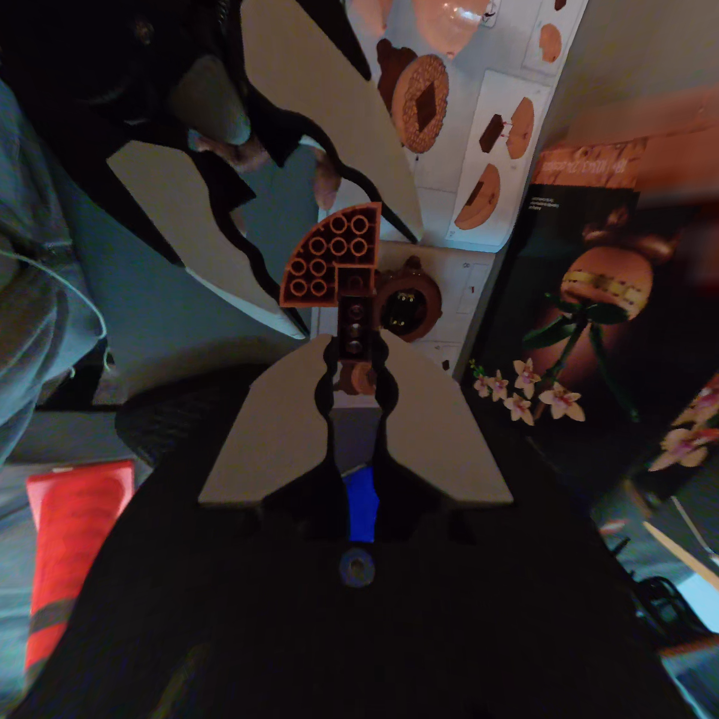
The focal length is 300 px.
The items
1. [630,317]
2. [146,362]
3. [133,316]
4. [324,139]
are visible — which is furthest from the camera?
[146,362]

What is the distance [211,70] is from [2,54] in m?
0.062

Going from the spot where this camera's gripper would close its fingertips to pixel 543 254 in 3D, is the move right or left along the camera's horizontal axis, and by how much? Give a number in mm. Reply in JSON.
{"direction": "right", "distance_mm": 156}

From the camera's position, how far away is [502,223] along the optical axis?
10.72 inches

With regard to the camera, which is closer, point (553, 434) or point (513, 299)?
point (553, 434)

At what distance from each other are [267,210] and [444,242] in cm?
15.8

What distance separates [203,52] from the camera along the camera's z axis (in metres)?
0.103

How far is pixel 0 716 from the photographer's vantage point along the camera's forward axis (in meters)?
2.130

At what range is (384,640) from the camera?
1.65 inches

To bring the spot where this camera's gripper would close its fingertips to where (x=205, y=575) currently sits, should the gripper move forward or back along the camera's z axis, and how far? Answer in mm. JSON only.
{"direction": "back", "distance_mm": 95}

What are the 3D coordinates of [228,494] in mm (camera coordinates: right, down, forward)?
(-28, 29, 64)

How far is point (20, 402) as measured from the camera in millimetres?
234

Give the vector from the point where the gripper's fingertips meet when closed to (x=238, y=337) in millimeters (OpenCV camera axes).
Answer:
(-118, -11, 152)

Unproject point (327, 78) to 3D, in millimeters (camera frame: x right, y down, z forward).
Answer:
(-10, -93, 100)

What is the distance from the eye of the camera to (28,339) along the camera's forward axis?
21.4 cm

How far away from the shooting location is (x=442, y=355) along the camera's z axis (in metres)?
0.355

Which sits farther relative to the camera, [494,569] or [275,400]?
[275,400]

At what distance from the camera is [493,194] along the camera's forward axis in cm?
26.1

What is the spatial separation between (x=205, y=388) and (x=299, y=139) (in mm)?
242

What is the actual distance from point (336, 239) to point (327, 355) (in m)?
0.045

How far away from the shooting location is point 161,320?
273mm

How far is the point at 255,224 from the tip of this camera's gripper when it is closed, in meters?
0.167

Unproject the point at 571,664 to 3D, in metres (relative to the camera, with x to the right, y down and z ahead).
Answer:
(0.028, 0.040, 0.040)

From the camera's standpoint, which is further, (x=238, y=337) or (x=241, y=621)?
(x=238, y=337)

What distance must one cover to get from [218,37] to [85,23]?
3.6 cm

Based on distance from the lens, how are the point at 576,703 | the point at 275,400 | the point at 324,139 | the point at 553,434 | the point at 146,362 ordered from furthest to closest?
the point at 146,362 > the point at 553,434 > the point at 324,139 > the point at 275,400 > the point at 576,703

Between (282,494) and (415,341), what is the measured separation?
0.286 meters
